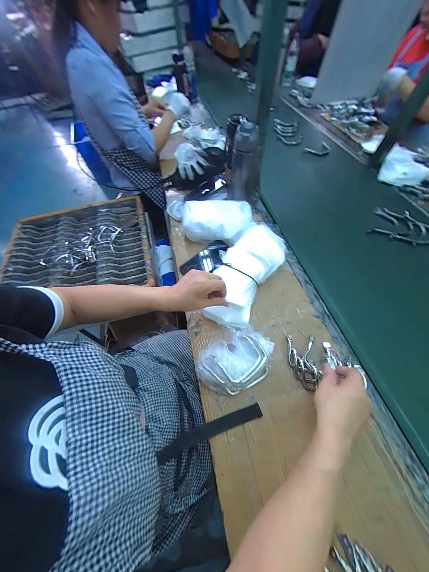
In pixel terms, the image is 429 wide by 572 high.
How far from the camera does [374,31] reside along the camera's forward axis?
461 millimetres

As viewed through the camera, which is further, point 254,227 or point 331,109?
point 331,109

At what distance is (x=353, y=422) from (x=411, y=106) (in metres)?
0.93

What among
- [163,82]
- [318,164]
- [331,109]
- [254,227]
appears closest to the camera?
[254,227]

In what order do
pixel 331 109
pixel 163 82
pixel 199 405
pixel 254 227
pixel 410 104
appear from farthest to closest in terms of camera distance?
pixel 163 82
pixel 331 109
pixel 410 104
pixel 254 227
pixel 199 405

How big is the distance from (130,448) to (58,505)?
0.237 ft

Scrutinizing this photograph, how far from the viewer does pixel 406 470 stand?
31.9cm

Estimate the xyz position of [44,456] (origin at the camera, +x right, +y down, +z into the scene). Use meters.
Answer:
(-0.146, 0.147, 0.158)

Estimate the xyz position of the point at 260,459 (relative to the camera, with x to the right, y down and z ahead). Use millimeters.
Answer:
(84, 315, 333)

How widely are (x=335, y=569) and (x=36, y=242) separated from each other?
1.22m

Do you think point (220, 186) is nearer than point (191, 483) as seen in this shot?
No

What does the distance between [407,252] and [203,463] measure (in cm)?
78.4

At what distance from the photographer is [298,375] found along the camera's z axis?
15.77 inches

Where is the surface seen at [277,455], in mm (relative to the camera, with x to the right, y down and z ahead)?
(113, 306, 332)

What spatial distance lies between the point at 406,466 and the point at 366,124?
50.64 inches

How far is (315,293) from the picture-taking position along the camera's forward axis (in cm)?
49.9

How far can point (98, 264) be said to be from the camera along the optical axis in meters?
0.69

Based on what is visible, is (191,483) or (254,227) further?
(254,227)

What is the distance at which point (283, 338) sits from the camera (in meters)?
0.44

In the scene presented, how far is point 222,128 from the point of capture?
970mm

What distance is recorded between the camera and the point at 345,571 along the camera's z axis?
0.859 feet

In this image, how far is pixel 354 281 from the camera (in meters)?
0.66

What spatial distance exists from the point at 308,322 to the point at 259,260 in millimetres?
197
